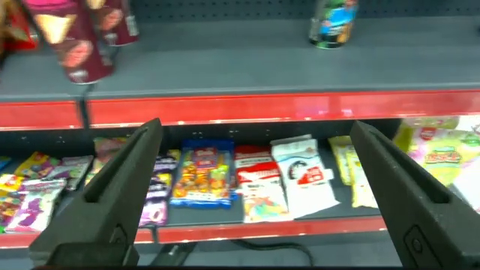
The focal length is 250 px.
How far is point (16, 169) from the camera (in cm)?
76.3
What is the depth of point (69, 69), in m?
0.35
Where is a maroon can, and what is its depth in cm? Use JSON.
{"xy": [61, 15], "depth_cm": 30.8}
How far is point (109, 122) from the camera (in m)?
0.35
